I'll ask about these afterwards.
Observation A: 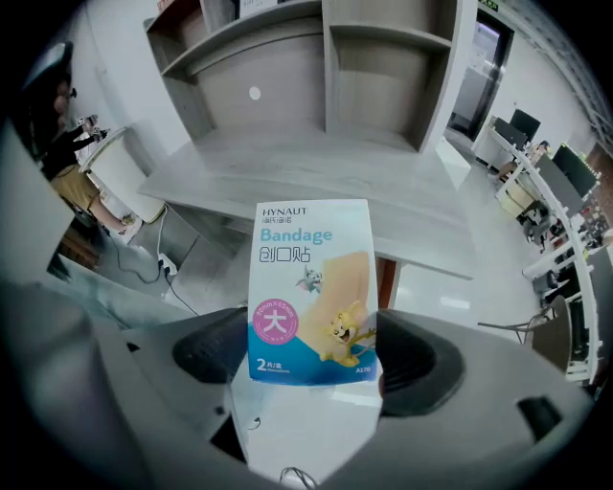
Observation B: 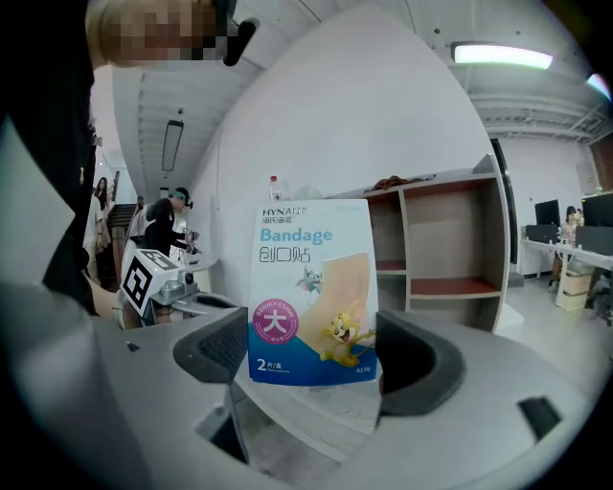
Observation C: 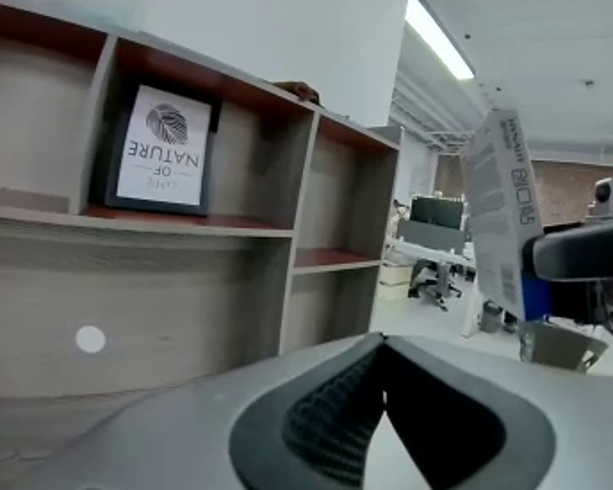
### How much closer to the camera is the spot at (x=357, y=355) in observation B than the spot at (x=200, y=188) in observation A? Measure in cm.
22 cm

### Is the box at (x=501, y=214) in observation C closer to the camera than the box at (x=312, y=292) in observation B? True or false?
False

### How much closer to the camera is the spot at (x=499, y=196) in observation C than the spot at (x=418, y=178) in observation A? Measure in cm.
10 cm

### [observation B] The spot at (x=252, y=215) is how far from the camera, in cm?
About 100 cm

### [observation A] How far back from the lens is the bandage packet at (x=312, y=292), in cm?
About 8 cm

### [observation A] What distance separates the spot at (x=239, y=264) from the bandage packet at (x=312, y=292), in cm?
About 104 cm

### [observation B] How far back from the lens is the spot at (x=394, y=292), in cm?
About 46 cm

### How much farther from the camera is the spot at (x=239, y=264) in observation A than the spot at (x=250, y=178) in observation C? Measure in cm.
46 cm

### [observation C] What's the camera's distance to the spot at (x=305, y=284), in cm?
About 67 cm

